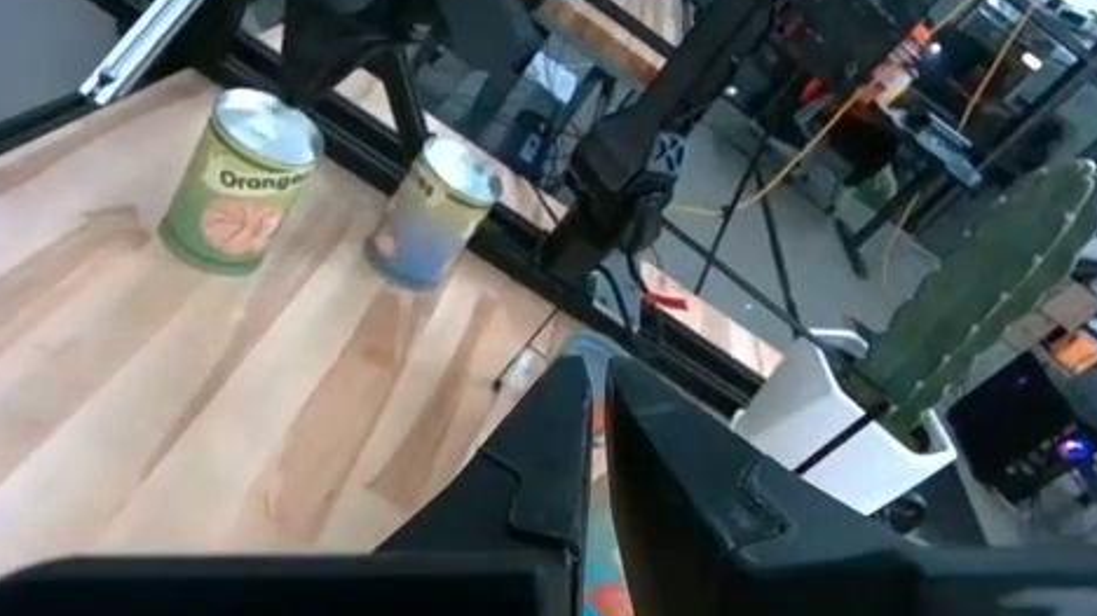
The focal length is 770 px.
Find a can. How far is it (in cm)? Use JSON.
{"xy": [254, 155], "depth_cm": 43.1}
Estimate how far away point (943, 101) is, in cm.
444.0
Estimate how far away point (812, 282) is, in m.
3.779
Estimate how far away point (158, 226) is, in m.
0.483
